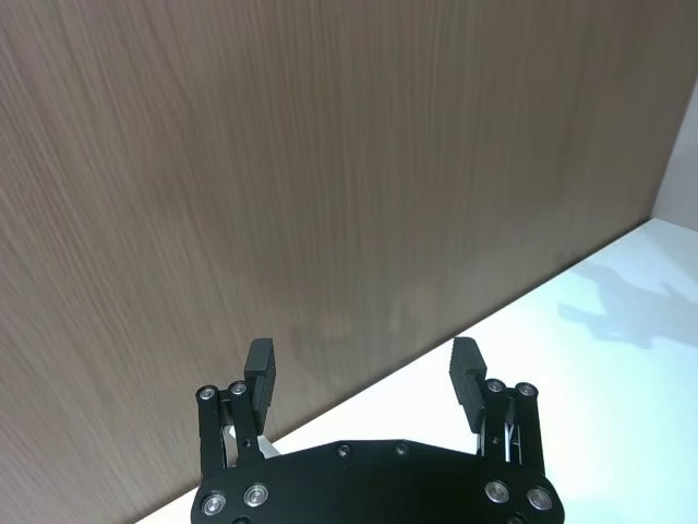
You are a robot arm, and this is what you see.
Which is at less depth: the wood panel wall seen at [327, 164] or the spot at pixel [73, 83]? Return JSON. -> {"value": "spot at pixel [73, 83]"}
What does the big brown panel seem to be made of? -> It seems to be made of wood or a wood-look laminate.
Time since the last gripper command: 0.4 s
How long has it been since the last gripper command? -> 0.4 seconds
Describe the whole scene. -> A black two-fingered gripper reaches in from the bottom of the view with its fingers open and nothing held between them. Beyond it is a large brown panel with a wood-grain pattern, which meets a bright white surface along a slanted edge. A soft shadow falls on the white surface at the right.
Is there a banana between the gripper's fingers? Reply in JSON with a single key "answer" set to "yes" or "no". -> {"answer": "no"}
